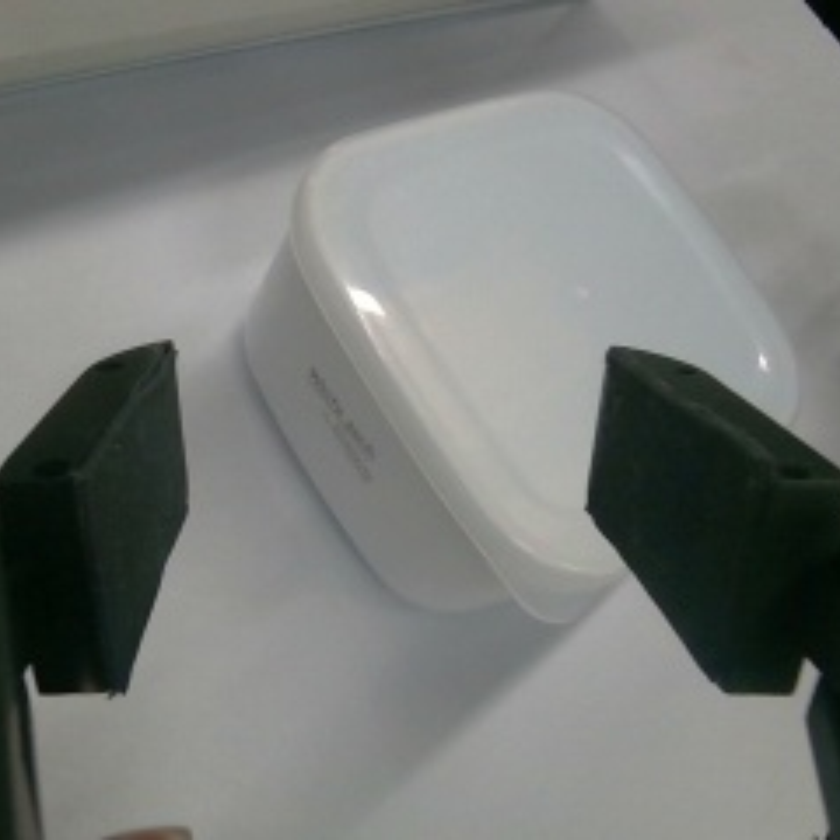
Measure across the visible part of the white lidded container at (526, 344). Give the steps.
Physical size ≈ 13.1 cm
Edges: (323, 495), (679, 190)
Size in the image = √((679 − 323)² + (495 − 190)²) = 469 px
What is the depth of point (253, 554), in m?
0.191
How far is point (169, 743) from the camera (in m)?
0.166
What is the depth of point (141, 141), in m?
0.228
